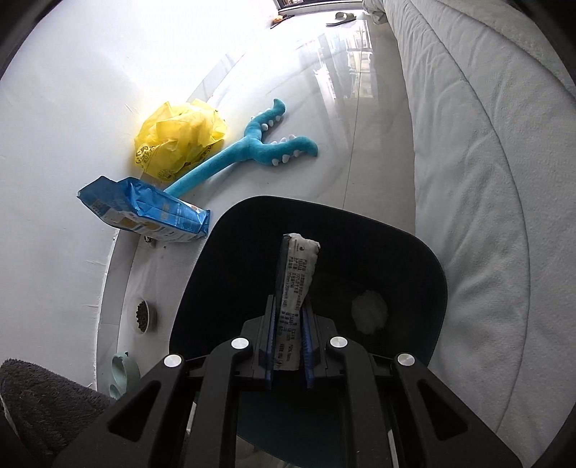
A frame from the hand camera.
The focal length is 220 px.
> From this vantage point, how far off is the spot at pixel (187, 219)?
About 51.7 cm.
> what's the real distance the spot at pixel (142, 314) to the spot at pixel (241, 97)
About 89.3 cm.
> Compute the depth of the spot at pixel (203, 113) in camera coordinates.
About 59.8 cm.
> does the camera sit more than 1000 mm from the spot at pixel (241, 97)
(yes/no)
No.
